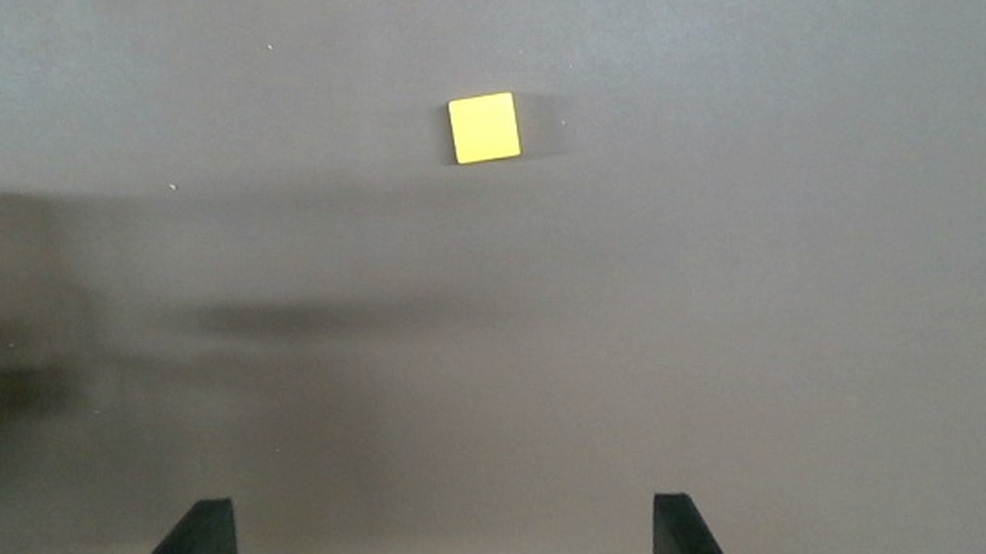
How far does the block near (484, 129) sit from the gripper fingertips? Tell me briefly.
The gap is 427 mm.

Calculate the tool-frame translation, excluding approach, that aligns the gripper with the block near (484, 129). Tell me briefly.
The gripper should go 9 mm right and 107 mm up.

